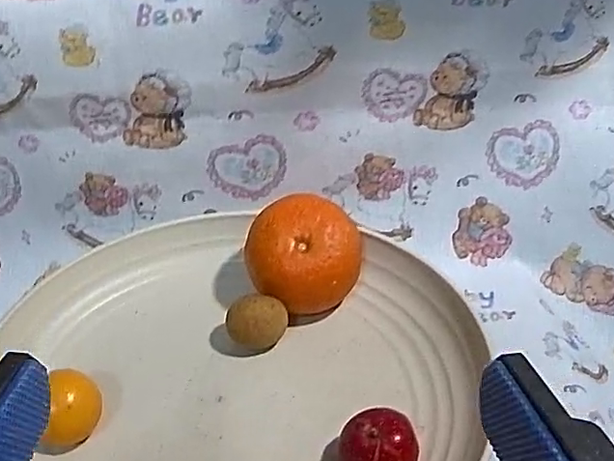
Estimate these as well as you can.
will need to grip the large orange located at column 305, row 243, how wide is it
I'd say 49 millimeters.
